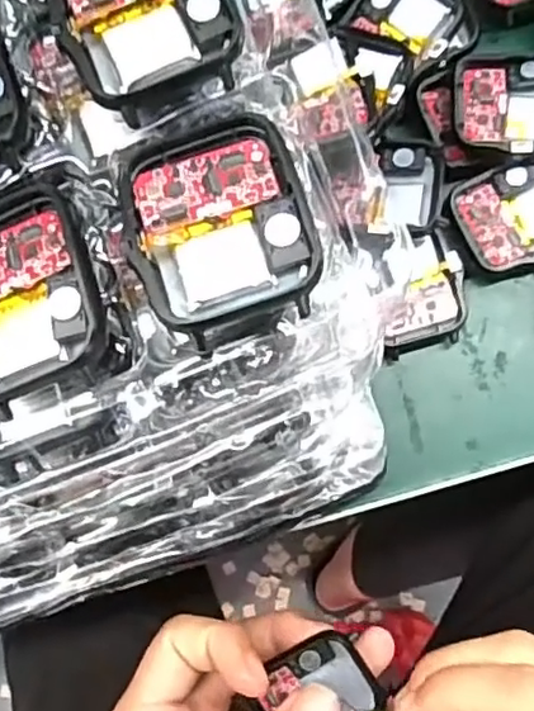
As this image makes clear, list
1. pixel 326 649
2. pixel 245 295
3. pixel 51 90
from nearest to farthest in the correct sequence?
pixel 245 295
pixel 51 90
pixel 326 649

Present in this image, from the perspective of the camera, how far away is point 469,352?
278 mm

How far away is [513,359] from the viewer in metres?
0.279

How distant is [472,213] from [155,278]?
158 millimetres

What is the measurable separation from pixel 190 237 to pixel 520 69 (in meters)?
0.177

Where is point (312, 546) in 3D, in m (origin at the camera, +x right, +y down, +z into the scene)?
(0.060, 0.254, 0.964)

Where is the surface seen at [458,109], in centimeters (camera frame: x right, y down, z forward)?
(6.9, -8.9, 27.4)

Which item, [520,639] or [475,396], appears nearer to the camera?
[520,639]

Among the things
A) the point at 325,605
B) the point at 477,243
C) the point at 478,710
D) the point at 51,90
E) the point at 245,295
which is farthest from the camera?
the point at 325,605

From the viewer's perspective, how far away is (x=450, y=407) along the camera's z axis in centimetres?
27.6

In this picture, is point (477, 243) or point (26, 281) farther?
point (477, 243)

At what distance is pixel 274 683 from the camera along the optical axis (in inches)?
9.91

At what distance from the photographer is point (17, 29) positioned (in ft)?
0.583

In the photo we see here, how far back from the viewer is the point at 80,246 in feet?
0.525

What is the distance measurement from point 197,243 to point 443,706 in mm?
158

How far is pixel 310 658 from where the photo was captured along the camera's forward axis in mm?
250

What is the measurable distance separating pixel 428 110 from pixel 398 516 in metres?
0.562

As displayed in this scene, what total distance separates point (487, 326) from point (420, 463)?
0.057 meters

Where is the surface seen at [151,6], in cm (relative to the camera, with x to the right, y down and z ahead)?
(-2.6, -7.9, 16.9)

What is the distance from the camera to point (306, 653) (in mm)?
250

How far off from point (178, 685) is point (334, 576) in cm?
64.4

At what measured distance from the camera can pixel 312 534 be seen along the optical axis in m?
0.969

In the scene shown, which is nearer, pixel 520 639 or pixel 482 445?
pixel 520 639
